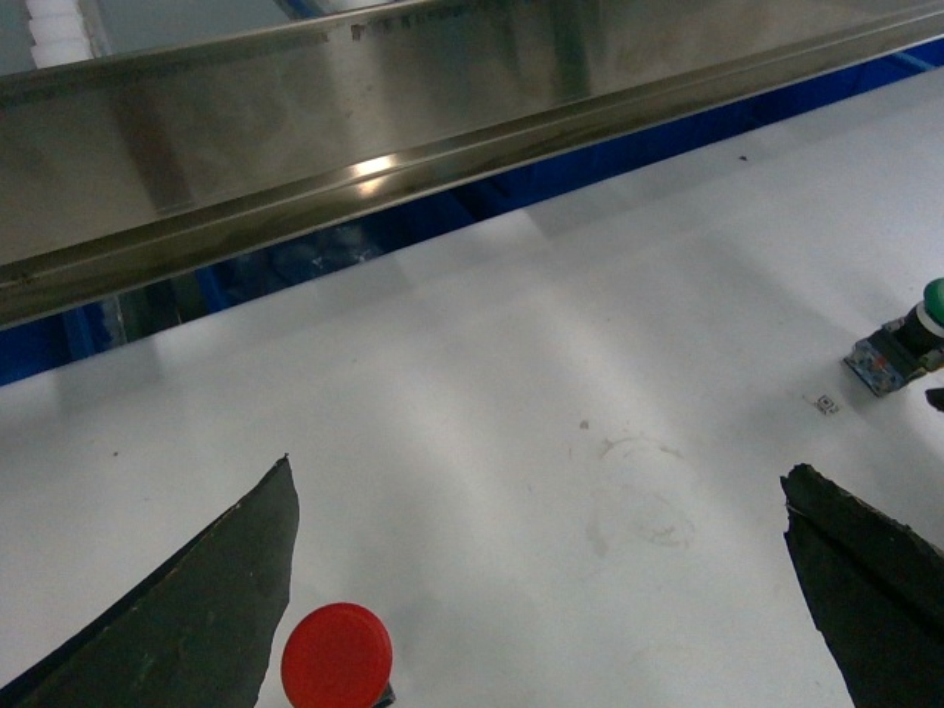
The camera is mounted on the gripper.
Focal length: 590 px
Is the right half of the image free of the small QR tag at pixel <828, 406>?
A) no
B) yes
A

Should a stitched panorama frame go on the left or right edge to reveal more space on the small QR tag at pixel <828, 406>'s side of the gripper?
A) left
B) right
B

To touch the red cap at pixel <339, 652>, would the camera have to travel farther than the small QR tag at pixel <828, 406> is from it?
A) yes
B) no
B

